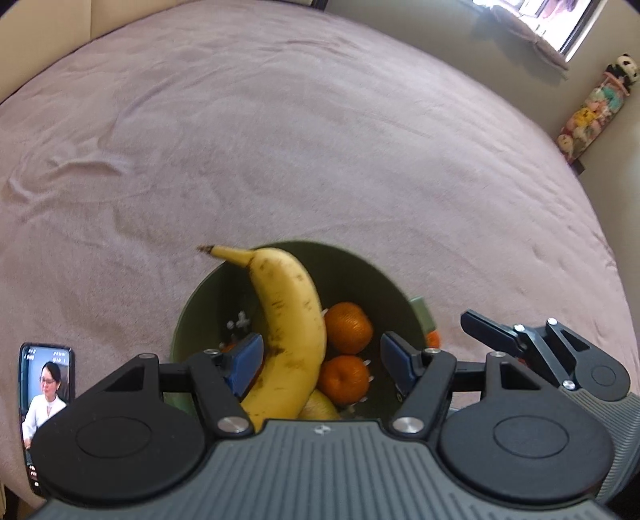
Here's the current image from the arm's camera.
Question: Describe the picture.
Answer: A black and grey gripper with blue pads reaches toward a green bowl of fruit on a pink-covered bed, with a lit phone at the left.

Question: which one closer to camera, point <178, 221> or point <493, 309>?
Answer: point <178, 221>

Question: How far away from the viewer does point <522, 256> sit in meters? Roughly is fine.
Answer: 0.46 meters

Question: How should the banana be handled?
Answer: Grip gently to avoid bruising it

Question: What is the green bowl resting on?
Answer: The pink bedding

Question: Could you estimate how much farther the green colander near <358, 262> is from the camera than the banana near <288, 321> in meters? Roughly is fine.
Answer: 0.05 meters

